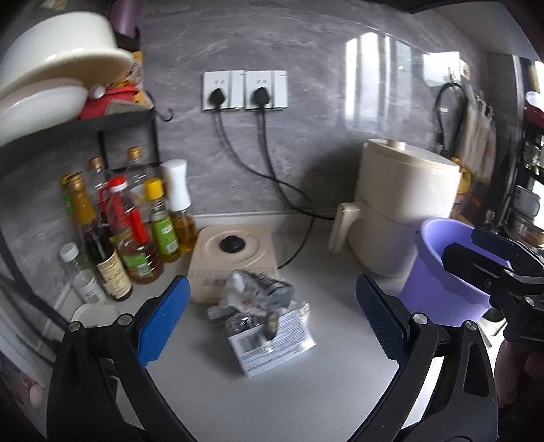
Depth comparison of the spot at (336, 176) and the spot at (268, 287): the farther is the spot at (336, 176).
The distance between the lens and the spot at (102, 227) is 11 inches.
The camera depth at the spot at (277, 394) is 8 inches.
